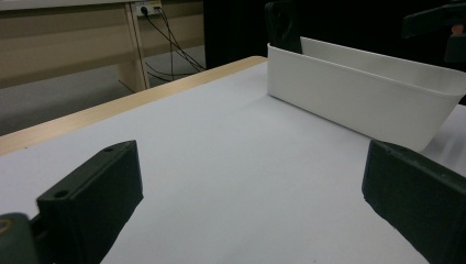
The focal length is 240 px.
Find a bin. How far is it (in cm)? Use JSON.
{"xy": [356, 94], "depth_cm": 33.4}
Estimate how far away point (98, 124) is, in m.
0.372
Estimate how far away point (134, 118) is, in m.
0.390
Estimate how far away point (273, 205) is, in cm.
25.6
